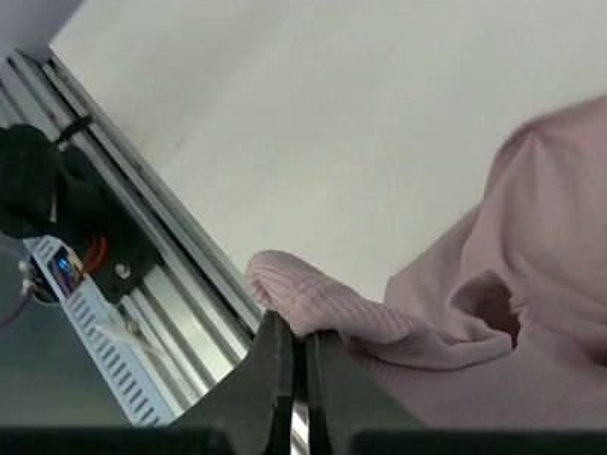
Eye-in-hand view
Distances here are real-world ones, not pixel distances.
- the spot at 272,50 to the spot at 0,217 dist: 291 millimeters.
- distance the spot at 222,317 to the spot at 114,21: 401 millimeters.
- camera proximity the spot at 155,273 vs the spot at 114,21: The spot at 155,273.
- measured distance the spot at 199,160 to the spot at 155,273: 118 millimeters.
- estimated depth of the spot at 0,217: 499 millimeters.
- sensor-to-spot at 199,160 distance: 585 millimeters.
